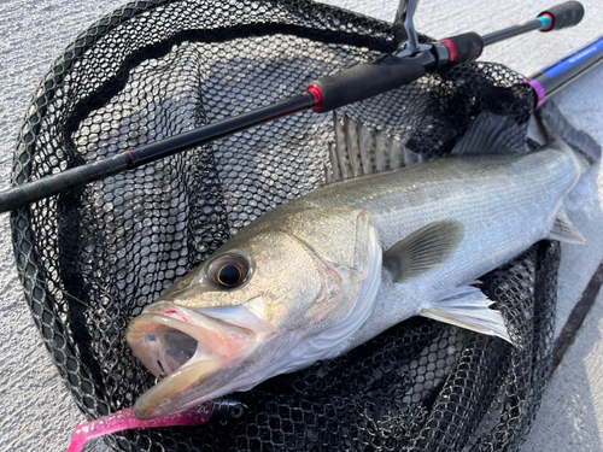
(1) Ignore everything else; how wide is the rod grip at (369, 80)? In cm, please. Digits only.
Solution: 3.1
